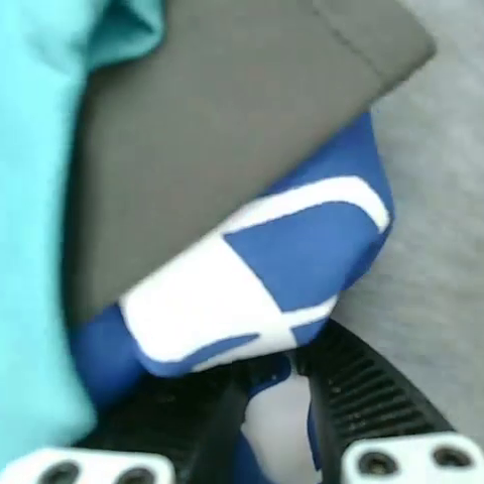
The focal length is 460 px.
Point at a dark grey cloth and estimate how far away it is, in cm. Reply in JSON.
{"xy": [192, 126], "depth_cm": 7.5}
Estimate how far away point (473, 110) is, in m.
0.121
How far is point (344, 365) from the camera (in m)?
0.099
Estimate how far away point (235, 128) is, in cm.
7.4
